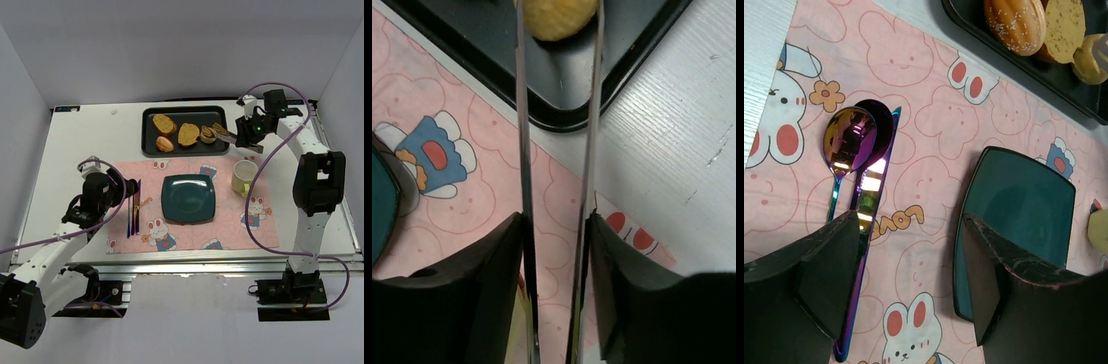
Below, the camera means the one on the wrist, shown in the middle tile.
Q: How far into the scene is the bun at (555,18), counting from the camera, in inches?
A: 7.6 in, roughly.
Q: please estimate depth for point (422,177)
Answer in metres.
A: About 0.264 m.
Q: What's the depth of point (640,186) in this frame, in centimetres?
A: Roughly 22.5 cm from the viewpoint.
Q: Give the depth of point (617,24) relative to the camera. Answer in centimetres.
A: 21.0 cm, roughly.
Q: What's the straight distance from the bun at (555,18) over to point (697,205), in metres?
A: Somewhere around 0.165 m.
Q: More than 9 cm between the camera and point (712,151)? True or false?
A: true
